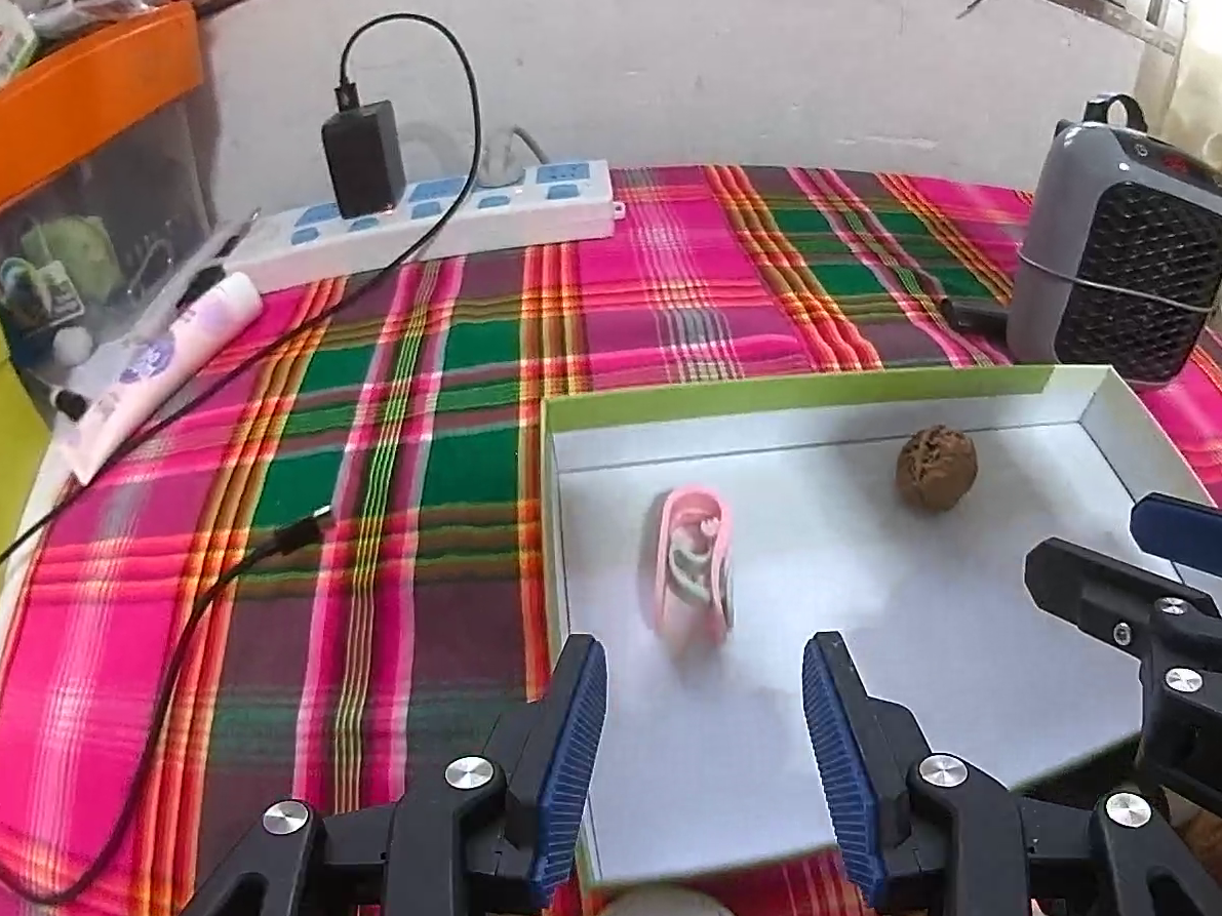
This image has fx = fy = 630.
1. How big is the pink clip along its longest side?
approx. 4.7 centimeters
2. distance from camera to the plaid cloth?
approx. 17.3 centimeters
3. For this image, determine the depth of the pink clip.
approx. 19.1 centimeters
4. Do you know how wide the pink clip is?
approx. 2.2 centimeters
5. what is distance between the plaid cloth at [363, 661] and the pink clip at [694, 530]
approx. 11.3 centimeters
